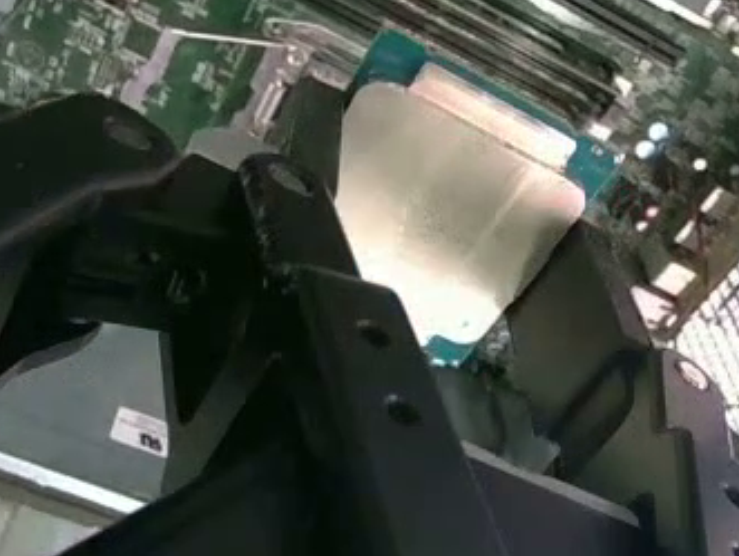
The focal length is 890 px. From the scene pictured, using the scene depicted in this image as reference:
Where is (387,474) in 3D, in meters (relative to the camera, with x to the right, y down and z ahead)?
(0.001, 0.015, 0.070)

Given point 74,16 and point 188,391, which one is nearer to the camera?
point 188,391

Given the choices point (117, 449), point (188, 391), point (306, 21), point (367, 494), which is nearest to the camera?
point (367, 494)

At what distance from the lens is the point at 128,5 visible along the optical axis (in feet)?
1.14

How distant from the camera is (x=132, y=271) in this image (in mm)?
103

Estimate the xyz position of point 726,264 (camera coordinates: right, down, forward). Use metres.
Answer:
(0.151, -0.006, 0.371)

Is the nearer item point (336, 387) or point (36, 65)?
point (336, 387)

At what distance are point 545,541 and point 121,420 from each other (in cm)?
26.9

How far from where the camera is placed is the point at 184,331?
108 millimetres

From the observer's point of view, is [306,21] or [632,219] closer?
[306,21]

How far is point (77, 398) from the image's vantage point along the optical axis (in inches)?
12.82

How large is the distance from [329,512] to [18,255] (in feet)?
0.13

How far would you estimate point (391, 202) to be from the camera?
143 mm

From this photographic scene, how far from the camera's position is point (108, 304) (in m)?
0.10

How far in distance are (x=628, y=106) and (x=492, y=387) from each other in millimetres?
161

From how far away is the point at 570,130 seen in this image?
0.14m

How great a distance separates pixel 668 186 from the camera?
1.257ft

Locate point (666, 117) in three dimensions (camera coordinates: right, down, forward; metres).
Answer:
(0.126, -0.068, 0.369)

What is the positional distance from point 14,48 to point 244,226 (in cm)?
30.1

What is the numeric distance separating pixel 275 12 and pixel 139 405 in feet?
0.53

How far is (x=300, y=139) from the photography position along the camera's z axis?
128 mm

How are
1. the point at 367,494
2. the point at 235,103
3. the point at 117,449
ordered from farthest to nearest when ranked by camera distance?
the point at 235,103
the point at 117,449
the point at 367,494
